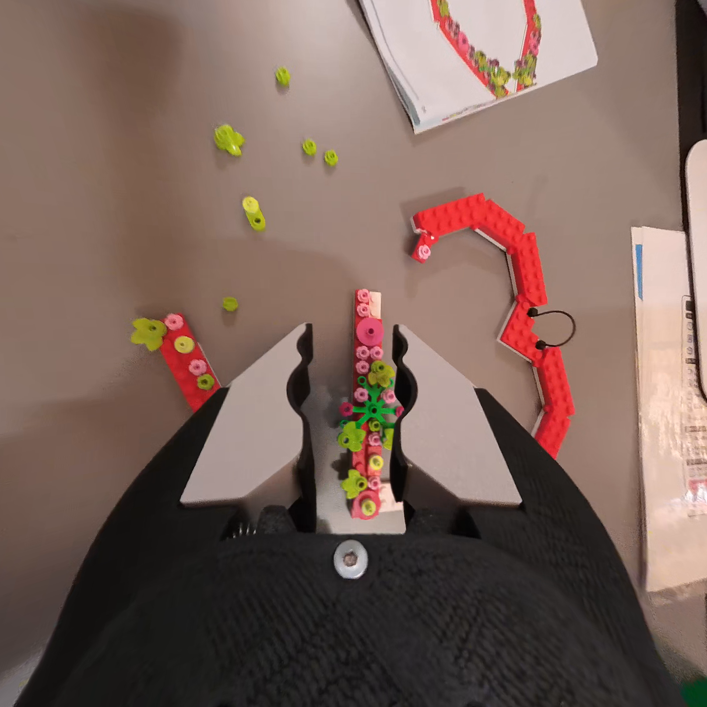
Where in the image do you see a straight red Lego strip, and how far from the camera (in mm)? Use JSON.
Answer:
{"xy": [367, 355], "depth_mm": 165}

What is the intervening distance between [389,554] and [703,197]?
0.382 metres

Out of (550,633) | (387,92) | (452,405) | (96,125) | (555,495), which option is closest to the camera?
(550,633)

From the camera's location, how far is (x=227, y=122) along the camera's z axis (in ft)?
0.518

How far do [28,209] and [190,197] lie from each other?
68 mm

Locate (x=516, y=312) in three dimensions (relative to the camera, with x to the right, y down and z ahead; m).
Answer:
(0.107, -0.027, 0.196)

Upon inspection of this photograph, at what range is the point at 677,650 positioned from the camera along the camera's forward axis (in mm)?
236

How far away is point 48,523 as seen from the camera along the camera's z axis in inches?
5.36

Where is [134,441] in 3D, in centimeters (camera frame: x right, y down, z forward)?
(-10.7, 4.3, 14.5)

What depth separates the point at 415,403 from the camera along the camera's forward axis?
0.289 feet

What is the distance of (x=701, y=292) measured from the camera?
0.802 feet

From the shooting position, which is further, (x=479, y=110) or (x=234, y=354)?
(x=479, y=110)

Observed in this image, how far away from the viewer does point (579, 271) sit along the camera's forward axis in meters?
0.218

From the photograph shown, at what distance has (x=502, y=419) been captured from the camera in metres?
0.082

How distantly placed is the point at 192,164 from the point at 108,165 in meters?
0.037

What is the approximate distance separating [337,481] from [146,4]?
266 mm

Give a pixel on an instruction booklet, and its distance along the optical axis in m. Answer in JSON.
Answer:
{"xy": [478, 57], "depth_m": 0.196}

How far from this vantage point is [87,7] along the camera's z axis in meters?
0.142

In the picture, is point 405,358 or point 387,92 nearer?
point 405,358
